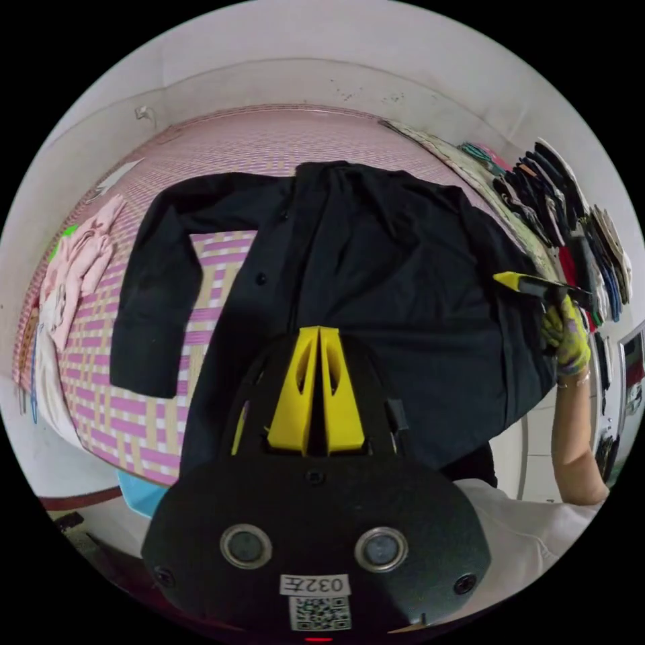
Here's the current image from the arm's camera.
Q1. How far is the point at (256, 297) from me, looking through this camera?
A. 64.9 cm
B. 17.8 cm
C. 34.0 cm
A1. B

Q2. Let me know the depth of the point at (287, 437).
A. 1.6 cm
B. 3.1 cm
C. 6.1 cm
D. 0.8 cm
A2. C

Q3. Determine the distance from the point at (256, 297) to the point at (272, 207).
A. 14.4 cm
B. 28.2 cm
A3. A

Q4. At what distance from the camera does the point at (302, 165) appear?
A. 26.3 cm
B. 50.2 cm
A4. A

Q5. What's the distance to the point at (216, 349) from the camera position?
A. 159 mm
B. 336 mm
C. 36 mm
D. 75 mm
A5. A

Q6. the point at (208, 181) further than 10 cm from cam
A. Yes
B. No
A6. A

